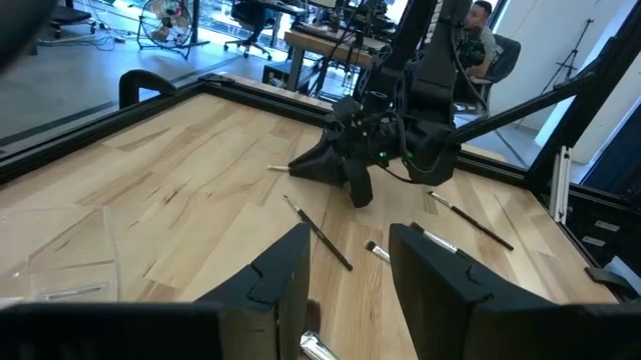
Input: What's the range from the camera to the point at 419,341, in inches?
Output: 3.3 in, roughly.
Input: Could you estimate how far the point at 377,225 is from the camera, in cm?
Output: It's 43.0 cm away.
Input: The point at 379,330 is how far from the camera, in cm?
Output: I'd say 29.1 cm.
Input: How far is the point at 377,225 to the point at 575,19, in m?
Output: approx 4.153 m
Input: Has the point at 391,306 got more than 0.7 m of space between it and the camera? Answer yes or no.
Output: No
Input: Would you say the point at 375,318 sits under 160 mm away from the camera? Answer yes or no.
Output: No
